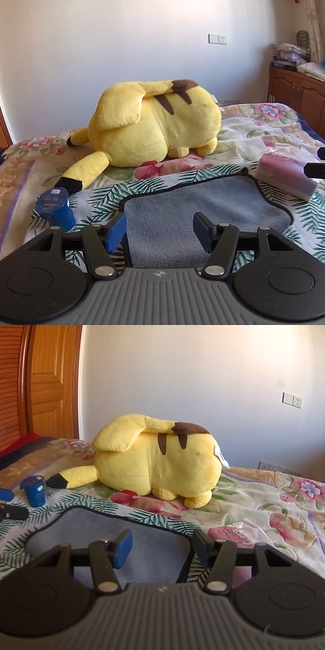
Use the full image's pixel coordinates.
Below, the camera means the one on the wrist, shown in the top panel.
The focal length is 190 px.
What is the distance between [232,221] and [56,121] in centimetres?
155.4

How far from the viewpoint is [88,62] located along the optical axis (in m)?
1.19

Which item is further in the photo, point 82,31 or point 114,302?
point 82,31

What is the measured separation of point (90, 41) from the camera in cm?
110.5

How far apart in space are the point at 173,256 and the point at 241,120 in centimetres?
68.0

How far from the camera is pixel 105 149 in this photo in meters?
0.45

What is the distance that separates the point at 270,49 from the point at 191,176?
5.743ft

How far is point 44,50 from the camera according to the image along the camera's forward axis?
1034 mm

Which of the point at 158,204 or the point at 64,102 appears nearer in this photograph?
the point at 158,204

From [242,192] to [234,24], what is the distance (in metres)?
1.58

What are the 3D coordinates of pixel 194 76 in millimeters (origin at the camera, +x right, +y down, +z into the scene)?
(268, -718, 1418)

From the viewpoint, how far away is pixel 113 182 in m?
0.44

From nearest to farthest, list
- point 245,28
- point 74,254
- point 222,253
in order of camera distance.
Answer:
point 222,253 < point 74,254 < point 245,28

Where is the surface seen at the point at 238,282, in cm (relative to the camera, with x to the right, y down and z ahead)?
(2.6, 4.0, 5.0)

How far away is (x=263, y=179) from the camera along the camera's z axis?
0.39 metres

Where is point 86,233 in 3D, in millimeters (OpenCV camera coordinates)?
(-39, 36, 86)

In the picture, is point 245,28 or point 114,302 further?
point 245,28

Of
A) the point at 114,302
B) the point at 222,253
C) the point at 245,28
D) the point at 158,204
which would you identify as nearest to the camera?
the point at 114,302

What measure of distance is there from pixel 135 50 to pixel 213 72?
671 mm

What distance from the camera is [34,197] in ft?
1.31

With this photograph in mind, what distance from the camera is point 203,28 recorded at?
3.917ft

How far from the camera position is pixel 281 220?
0.26 metres

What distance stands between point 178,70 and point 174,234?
1.39 meters
